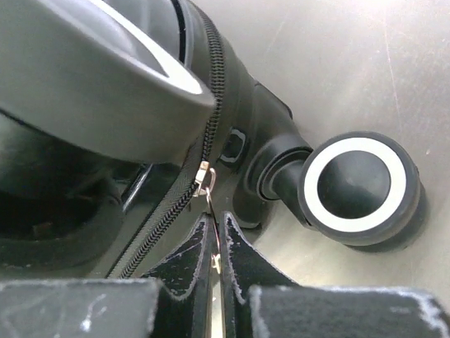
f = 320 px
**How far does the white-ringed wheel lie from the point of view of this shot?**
Maybe 16 centimetres.

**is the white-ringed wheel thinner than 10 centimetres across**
Yes

